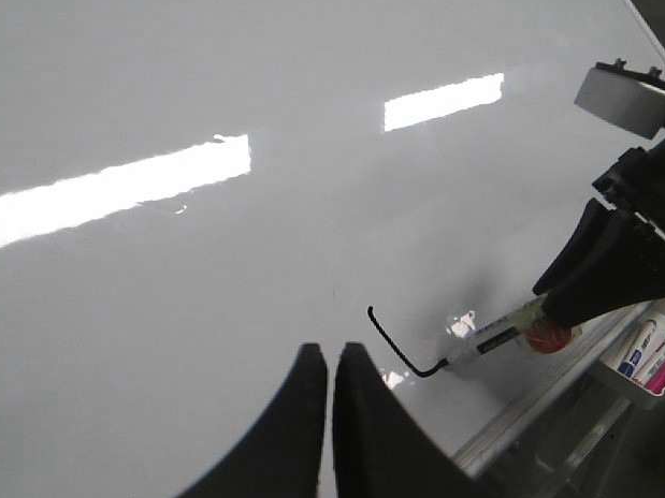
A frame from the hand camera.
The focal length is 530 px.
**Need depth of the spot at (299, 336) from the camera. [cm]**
31.8

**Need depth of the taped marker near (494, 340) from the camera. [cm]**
34.2

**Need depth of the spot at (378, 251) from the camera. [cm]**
37.1

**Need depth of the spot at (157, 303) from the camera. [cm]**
28.3

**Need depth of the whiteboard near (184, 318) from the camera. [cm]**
28.7

